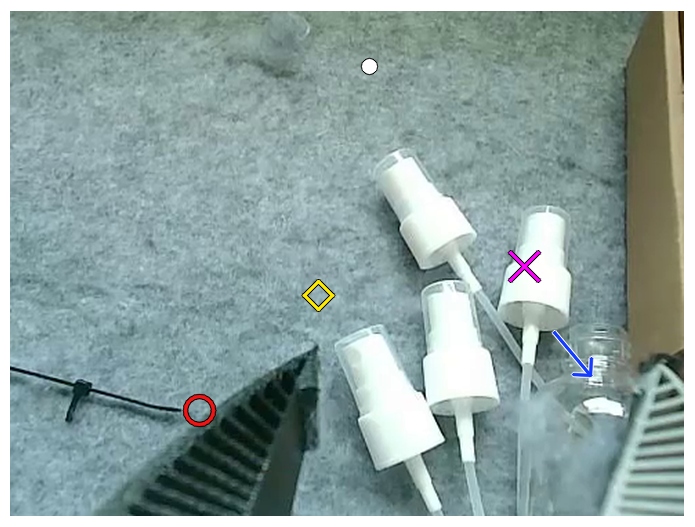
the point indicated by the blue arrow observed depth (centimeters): 18.9
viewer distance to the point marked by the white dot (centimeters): 27.5
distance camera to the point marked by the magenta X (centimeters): 21.2
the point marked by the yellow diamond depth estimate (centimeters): 22.5
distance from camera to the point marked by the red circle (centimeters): 20.5
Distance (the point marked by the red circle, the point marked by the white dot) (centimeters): 16.3
